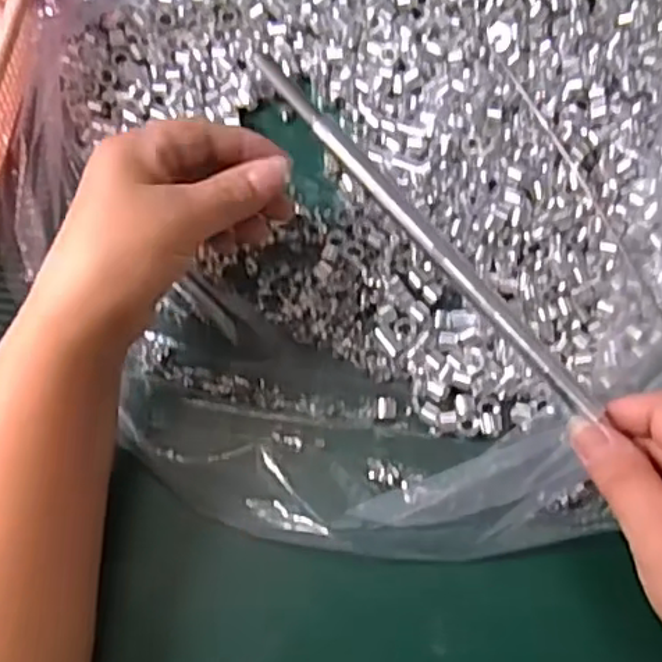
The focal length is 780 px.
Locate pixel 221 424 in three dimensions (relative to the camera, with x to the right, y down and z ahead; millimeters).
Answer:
(-55, 47, 399)

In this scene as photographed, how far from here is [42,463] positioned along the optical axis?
326mm

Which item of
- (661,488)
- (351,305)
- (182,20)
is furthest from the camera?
(182,20)

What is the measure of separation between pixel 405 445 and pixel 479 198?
0.479 ft

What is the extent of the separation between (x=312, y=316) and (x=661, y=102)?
0.775 ft

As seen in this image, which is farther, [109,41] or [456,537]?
[109,41]

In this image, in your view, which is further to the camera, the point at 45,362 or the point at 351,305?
the point at 351,305

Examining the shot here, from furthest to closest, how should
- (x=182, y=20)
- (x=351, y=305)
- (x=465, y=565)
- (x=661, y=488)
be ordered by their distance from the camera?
(x=182, y=20), (x=351, y=305), (x=465, y=565), (x=661, y=488)

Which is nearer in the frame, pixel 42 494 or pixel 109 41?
pixel 42 494

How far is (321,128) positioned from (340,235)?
113 mm

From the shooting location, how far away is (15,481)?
1.057 feet

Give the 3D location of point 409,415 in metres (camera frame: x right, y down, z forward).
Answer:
(0.042, 0.044, 0.411)

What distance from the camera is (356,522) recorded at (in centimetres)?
37.1

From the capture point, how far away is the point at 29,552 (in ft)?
1.061

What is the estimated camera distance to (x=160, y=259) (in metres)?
0.338

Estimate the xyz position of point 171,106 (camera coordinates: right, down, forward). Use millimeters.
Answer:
(-95, -135, 462)

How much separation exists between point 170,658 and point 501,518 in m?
0.171

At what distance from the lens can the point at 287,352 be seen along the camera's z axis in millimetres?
418

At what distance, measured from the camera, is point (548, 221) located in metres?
0.432

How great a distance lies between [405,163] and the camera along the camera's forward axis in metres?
0.448

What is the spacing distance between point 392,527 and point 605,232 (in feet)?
0.655

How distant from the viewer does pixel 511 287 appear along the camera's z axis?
1.394 ft

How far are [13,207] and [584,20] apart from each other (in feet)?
1.133
